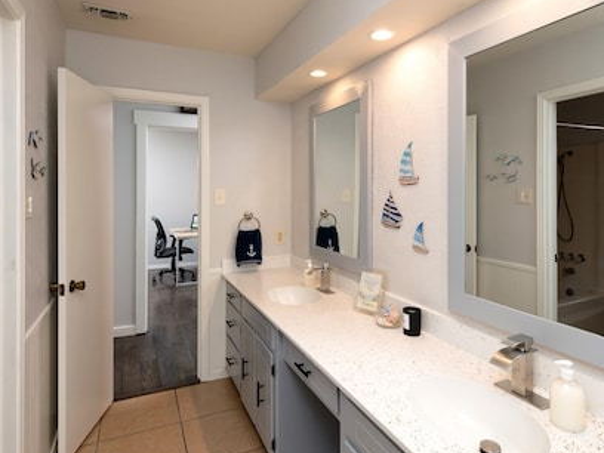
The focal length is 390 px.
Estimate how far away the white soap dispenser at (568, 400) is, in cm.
102.1
